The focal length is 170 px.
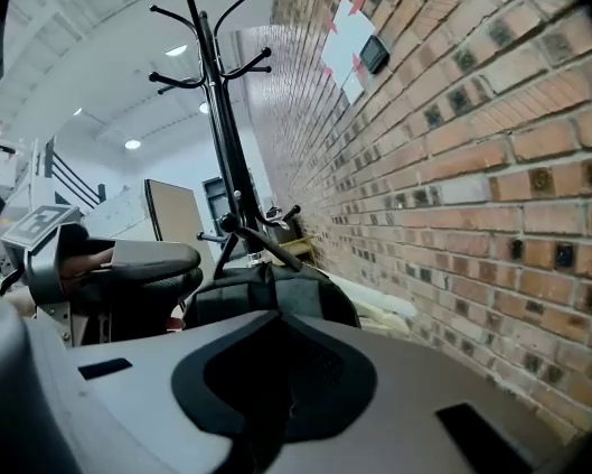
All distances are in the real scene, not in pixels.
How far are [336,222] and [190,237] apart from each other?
1.652 meters

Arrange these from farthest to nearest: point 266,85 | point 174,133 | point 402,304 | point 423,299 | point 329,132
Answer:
point 174,133 → point 266,85 → point 329,132 → point 423,299 → point 402,304

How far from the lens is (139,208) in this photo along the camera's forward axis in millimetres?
1189

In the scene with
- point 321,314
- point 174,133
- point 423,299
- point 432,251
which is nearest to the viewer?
point 321,314

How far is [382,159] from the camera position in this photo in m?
0.475

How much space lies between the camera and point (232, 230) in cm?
16.3

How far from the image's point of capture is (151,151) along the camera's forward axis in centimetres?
403.9

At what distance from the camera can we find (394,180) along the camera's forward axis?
1.506 ft

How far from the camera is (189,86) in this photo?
22.0 cm

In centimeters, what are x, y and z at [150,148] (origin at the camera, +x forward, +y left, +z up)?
(400.0, 475.2, 288.5)

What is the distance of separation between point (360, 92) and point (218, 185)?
5.216 meters

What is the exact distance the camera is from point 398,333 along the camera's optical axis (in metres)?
0.221

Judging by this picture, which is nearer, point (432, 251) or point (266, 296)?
point (266, 296)

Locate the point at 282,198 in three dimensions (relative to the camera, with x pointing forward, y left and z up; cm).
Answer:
(302.7, 24.4, 69.8)

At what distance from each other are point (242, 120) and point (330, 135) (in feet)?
17.406

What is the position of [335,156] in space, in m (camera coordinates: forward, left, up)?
(0.756, -0.192, 0.386)

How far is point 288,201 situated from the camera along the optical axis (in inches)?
99.38

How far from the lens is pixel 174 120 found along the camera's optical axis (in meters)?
3.876

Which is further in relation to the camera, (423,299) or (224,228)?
(423,299)

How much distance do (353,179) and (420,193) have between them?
1.118ft

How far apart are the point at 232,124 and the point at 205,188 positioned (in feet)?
17.599

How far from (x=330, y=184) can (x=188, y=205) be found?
179.5 centimetres

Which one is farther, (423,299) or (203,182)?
(203,182)
